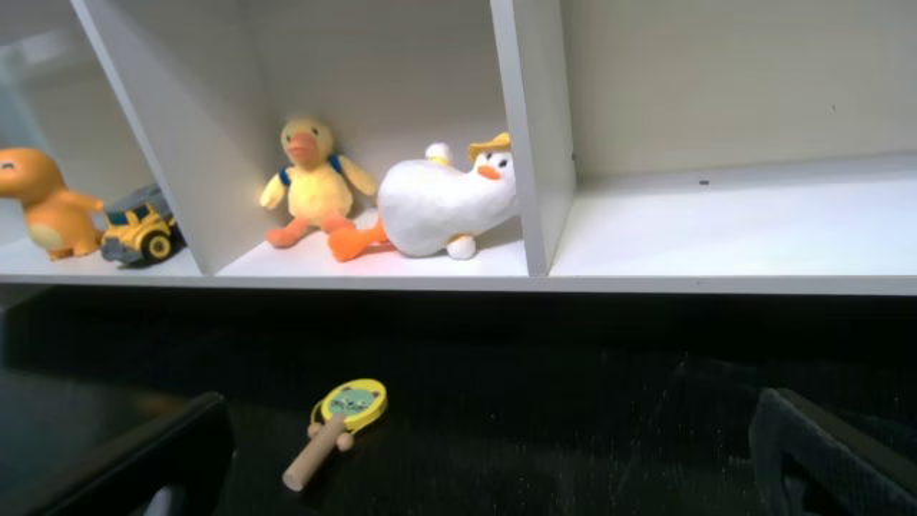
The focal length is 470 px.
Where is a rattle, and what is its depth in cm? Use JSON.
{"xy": [354, 403], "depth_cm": 34.9}
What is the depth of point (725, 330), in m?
0.36
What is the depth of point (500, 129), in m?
0.46
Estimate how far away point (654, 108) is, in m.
0.43
